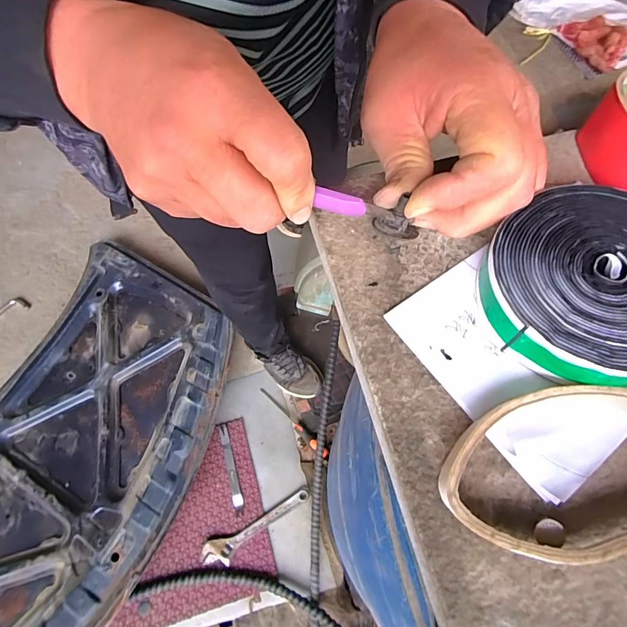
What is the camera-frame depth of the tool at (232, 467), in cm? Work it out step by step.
Edge pixels: (222, 423), (239, 511)
True size across the line of sight ≈ 24.0 cm
Apparent size = sqrt((239 - 222)^2 + (511 - 423)^2) = 90 px
Focal length ≈ 390 px
Distance = focal length * true size / apparent size = 390 * 24.0 / 90 = 104.0 cm
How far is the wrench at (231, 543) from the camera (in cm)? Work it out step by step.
Edge pixels: (200, 558), (308, 497)
True size across the line of sight ≈ 30.3 cm
Apparent size = sqrt((308 - 200)^2 + (558 - 497)^2) = 124 px
Distance = focal length * true size / apparent size = 390 * 30.3 / 124 = 95.3 cm
